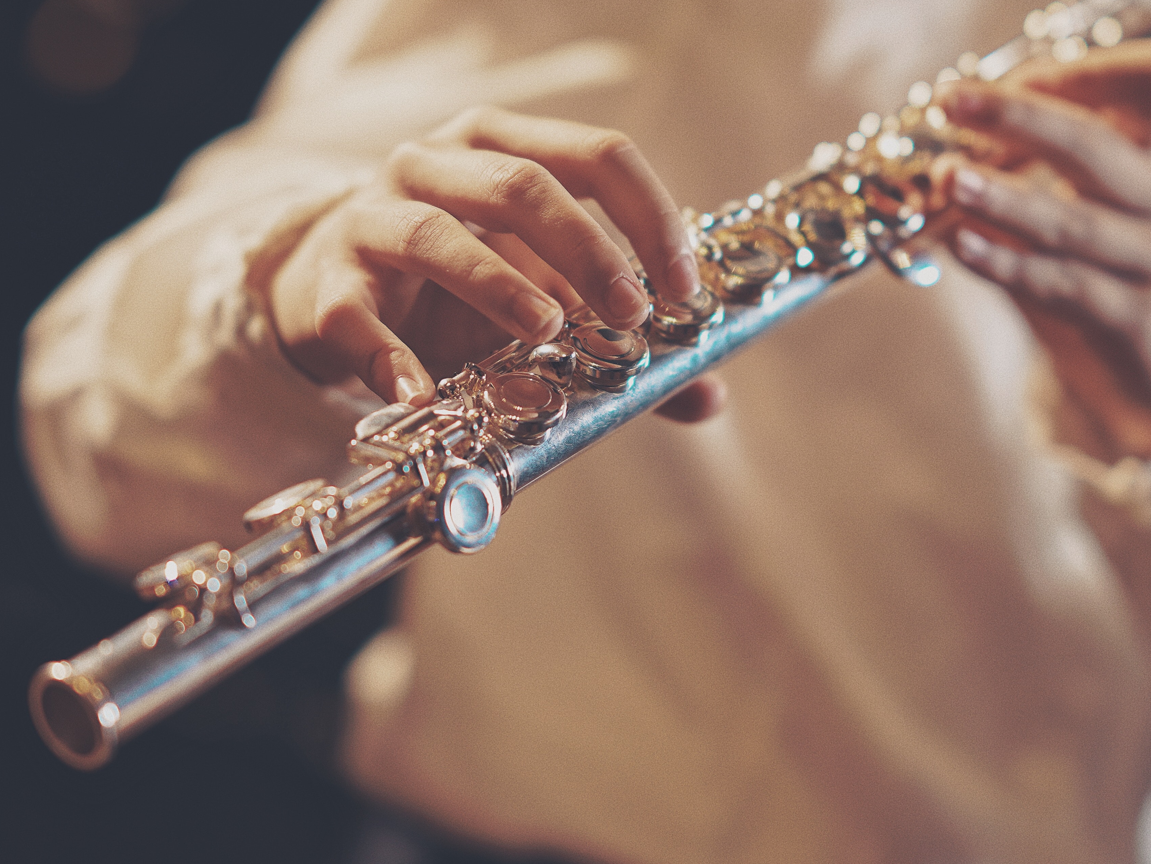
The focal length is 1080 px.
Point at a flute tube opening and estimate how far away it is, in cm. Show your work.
Location: (73, 720)
Endpoints: (36, 675), (106, 761)
Size in pixels = √((106 - 36)² + (761 - 675)²) = 111 px
Physical size ≈ 2.2 cm
Depth = focal length × physical size / size in pixels = 1080 × 2.2 / 111 = 21.4 cm
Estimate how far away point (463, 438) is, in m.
0.27
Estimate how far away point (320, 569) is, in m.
0.25
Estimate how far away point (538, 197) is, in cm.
27.8
